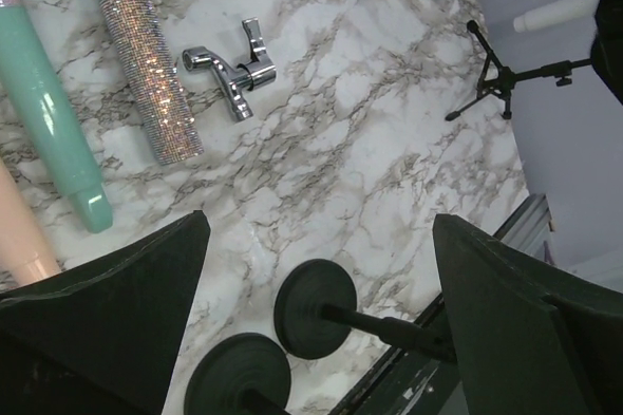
If the hand sits mid-frame, which side of it, left or right, has more room to spare because of the green microphone?
Answer: Right
Taking rightward in the camera view as positive, is the sideways position of the green microphone minus that of the gripper positive or negative?
Answer: Negative
